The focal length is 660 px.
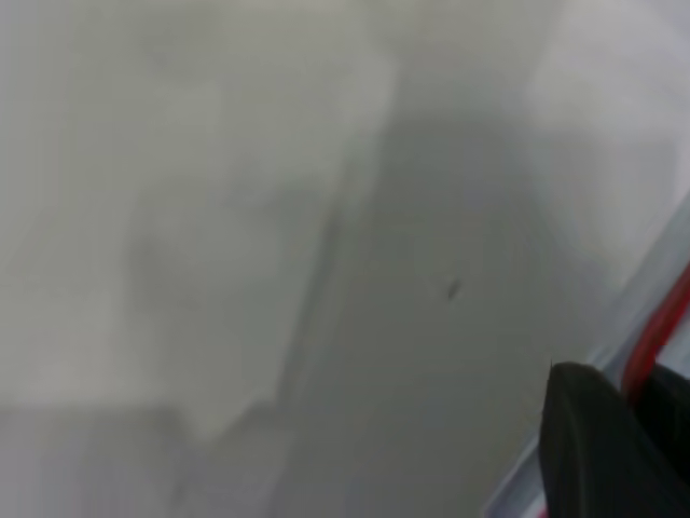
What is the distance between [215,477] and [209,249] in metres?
0.08

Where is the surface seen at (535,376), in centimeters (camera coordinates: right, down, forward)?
(7.9, 4.7, 28.8)

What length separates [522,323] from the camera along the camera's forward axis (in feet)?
0.96

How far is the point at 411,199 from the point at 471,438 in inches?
4.03

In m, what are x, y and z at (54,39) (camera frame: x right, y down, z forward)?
(-0.107, -0.082, 0.239)

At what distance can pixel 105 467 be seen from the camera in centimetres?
21.4

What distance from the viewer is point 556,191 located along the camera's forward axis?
1.033 feet

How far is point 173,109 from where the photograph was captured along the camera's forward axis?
25.0 cm

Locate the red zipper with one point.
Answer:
(658,329)

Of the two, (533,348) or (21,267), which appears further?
(533,348)

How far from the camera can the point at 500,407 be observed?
278mm

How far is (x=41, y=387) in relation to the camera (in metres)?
0.21

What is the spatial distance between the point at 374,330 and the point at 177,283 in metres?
0.08

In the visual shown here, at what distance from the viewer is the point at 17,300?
0.21 metres

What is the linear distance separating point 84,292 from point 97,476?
5.9 cm

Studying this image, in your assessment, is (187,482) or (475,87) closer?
(187,482)

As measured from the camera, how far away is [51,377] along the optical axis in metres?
0.21
